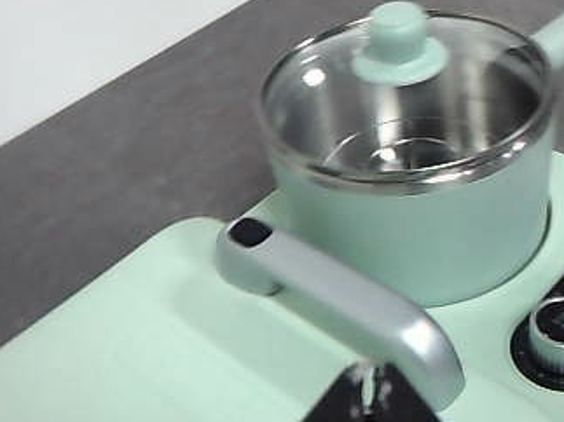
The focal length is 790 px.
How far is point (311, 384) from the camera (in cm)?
35.3
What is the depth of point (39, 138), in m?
0.701
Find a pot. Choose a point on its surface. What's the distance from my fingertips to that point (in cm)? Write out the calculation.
Where the fingertips would meet: at (375, 391), depth ~ 12.3 cm
Pot: at (388, 192), depth ~ 36.7 cm
Forward = object depth - fingertip depth = 36.7 - 12.3 = 24.4 cm
Right of the fingertips ~ 0.8 cm
Down from the fingertips ~ -3.4 cm
Total distance = sqrt(forward**2 + right**2 + down**2) = sqrt(24.4**2 + 0.8**2 + (-3.4)**2) = 24.6 cm
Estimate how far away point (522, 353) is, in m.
0.381
